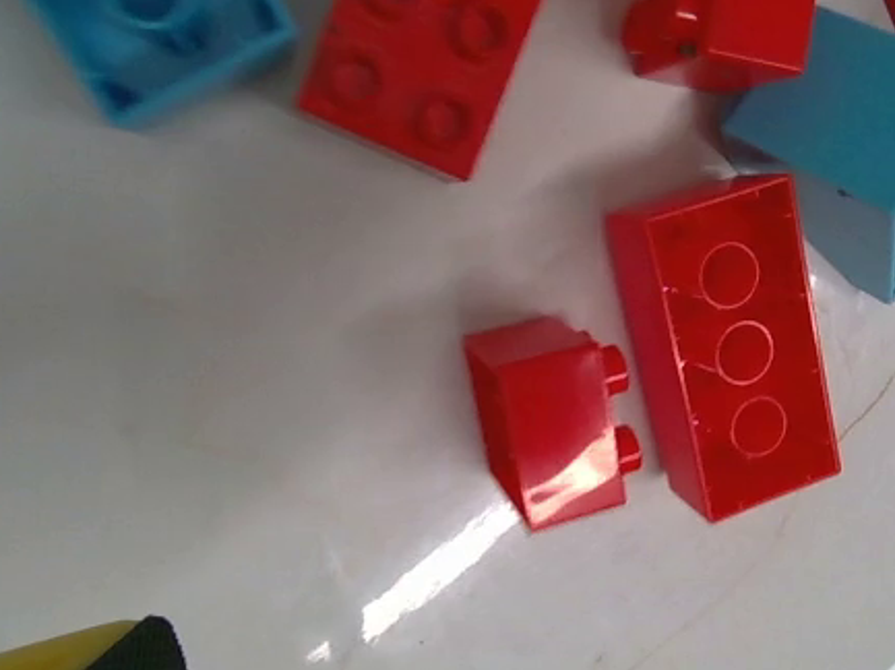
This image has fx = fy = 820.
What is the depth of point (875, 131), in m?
0.148
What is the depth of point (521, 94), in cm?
16.0
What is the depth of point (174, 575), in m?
0.160
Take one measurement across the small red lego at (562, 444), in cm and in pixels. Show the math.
Physical size ~ 4.0 cm
Edges: (536, 320), (578, 518)
Apparent size = sqrt((578 - 536)**2 + (518 - 320)**2) = 202 px
